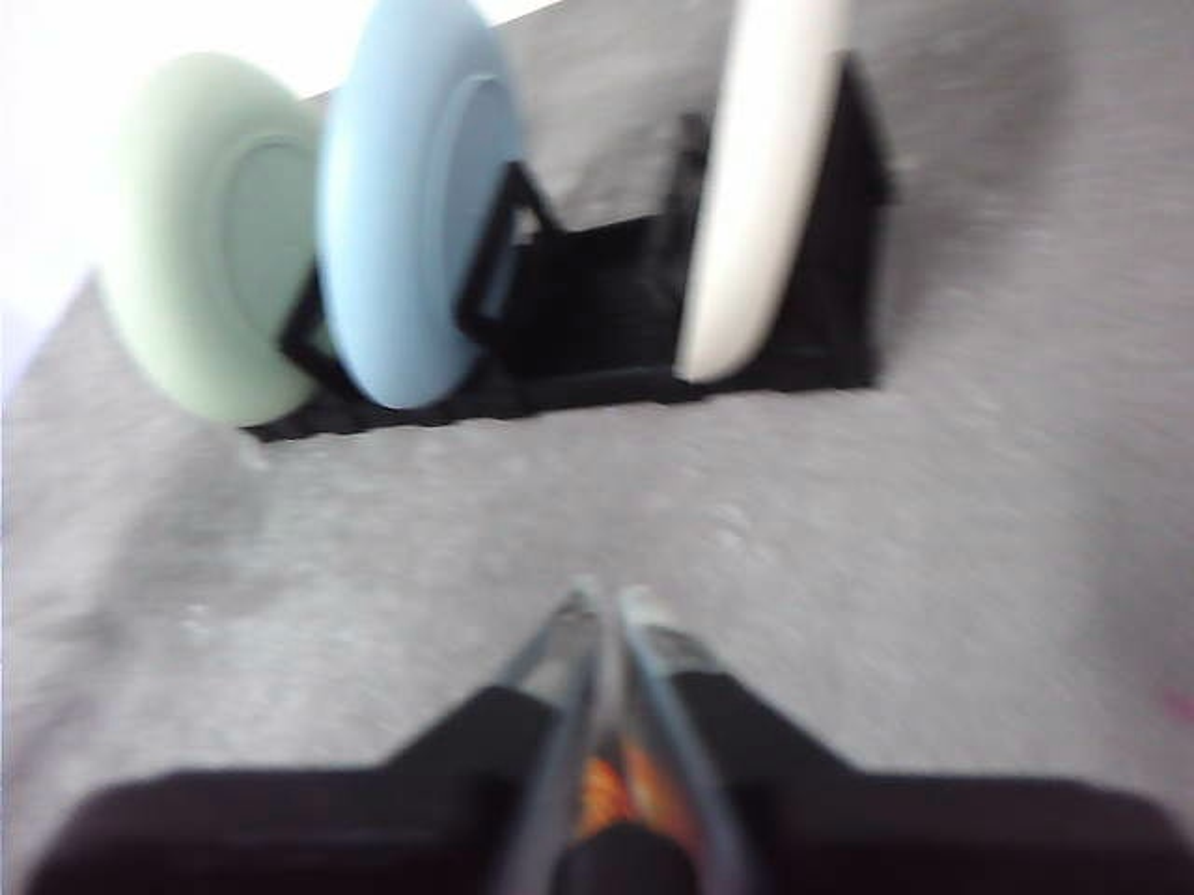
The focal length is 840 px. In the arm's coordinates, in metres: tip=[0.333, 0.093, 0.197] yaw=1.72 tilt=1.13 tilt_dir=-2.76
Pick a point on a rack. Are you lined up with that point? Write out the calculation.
Rack: at (597, 301)
Spot straight below the gripper: (862, 886)
Gap right in the image ≈ -0.085 m
Gap up in the image ≈ 0.296 m
Image right, in the arm's axes = (cos(yaw), sin(yaw)) = (cos(1.72), sin(1.72)) = (-0.149, 0.989)
Image up, in the arm's axes = (-sin(yaw), cos(yaw)) = (-0.989, -0.149)
Move = gap right × image right + gap up × image up = -0.085 × (-0.149, 0.989) + 0.296 × (-0.989, -0.149) = (-0.280, -0.128) m
Goal = tip + move = (0.333, 0.093) + (-0.280, -0.128) = (0.053, -0.035) m
Length of the move = √((-0.280)² + (-0.128)²) = 0.308 m
Lined up (within 0.02 m)? 0.308 ≥ 0.02, so no
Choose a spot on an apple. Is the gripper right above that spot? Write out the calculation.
Apple: at (614, 793)
Spot straight below the gripper: (862, 886)
Gap right in the image ≈ -0.085 m
Gap up in the image ≈ 0.039 m
Image right, in the arm's axes = (cos(yaw), sin(yaw)) = (cos(1.72), sin(1.72)) = (-0.149, 0.989)
Image up, in the arm's axes = (-sin(yaw), cos(yaw)) = (-0.989, -0.149)
Move = gap right × image right + gap up × image up = -0.085 × (-0.149, 0.989) + 0.039 × (-0.989, -0.149) = (-0.026, -0.090) m
Goal = tip + move = (0.333, 0.093) + (-0.026, -0.090) = (0.307, 0.003) m
Length of the move = √((-0.026)² + (-0.090)²) = 0.094 m
Lined up (within 0.02 m)? 0.094 ≥ 0.02, so no
